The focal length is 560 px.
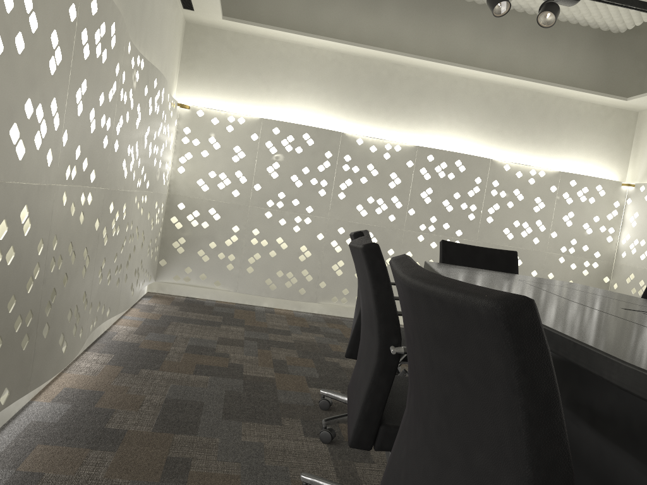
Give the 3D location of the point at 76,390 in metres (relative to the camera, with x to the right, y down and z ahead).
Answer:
(-0.92, 0.55, 2.09)

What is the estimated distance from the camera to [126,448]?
1703 mm

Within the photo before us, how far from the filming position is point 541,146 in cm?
456

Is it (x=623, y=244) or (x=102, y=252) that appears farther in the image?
(x=623, y=244)

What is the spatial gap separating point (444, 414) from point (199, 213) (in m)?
3.58

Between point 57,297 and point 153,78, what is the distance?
1.46 metres

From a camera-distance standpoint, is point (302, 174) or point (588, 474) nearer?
point (588, 474)

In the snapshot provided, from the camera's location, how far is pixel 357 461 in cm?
186

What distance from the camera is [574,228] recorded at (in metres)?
4.50

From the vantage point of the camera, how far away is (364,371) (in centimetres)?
127

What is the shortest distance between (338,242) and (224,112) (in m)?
1.27

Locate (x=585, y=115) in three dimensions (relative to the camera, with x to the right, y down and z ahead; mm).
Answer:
(2144, -1037, 4587)

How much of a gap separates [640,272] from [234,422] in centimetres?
352

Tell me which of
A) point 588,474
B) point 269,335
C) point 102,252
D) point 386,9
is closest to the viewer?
point 588,474

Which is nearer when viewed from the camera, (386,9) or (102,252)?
(102,252)

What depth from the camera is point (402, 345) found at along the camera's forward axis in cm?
198

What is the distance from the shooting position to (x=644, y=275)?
4176 mm

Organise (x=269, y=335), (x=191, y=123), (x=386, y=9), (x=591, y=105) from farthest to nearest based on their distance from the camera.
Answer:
1. (x=591, y=105)
2. (x=386, y=9)
3. (x=191, y=123)
4. (x=269, y=335)

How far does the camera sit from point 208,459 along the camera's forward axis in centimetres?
171

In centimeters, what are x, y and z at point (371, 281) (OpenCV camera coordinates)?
(10, 8, 119)

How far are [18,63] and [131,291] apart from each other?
1.96 metres

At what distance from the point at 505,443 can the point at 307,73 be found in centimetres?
400

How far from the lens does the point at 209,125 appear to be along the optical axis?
4.07m
